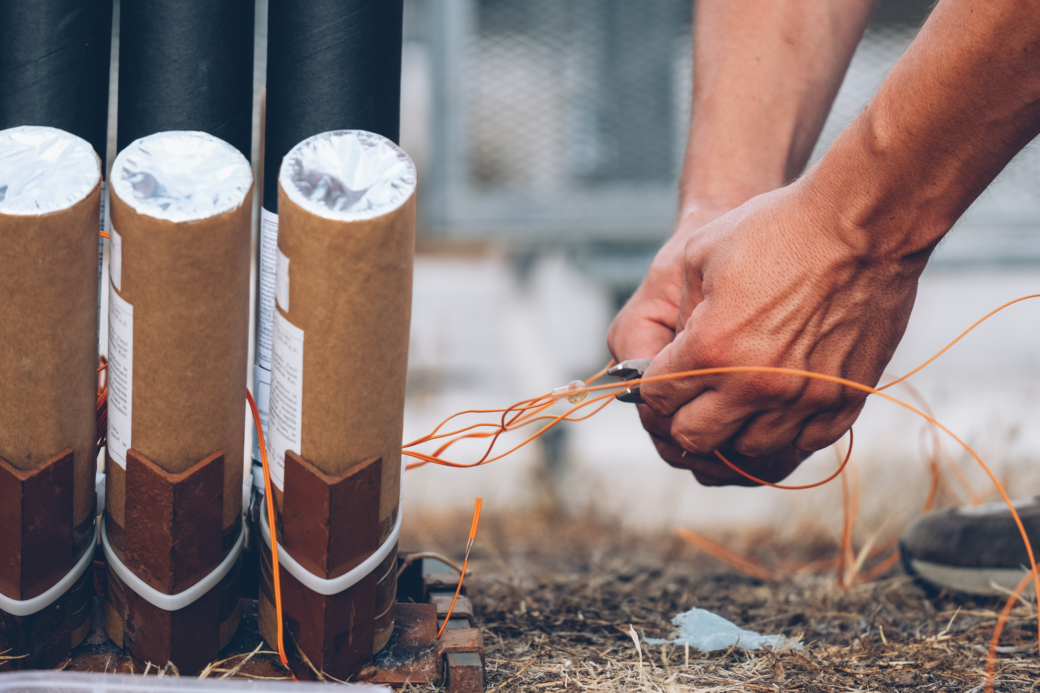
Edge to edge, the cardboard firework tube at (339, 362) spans 5 cm.
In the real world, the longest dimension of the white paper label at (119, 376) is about 9 cm.
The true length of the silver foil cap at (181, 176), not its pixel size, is 5 cm.
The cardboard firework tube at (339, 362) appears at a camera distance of 42 cm.
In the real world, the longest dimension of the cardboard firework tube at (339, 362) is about 20 cm.
